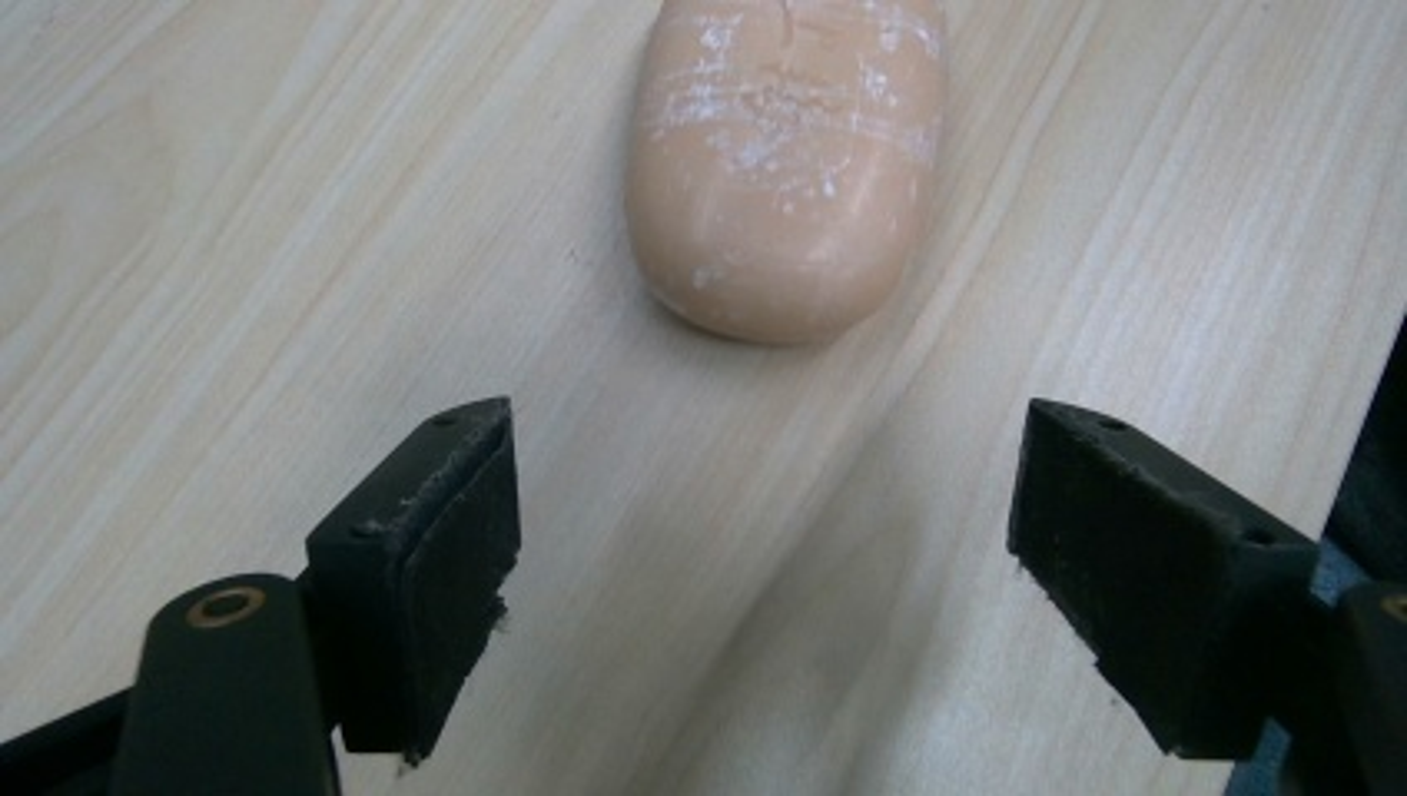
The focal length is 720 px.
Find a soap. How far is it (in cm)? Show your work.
Pixel: (788, 94)
Opposite edges: (628, 172), (934, 172)
Span in the image = 934 - 628 = 306 px
Actual span ≈ 5.4 cm
Depth = focal length × actual span / span in the image = 720 × 5.4 / 306 = 12.7 cm
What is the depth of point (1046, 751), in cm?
12.6
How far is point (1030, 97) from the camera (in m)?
0.155
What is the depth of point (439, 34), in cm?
16.1
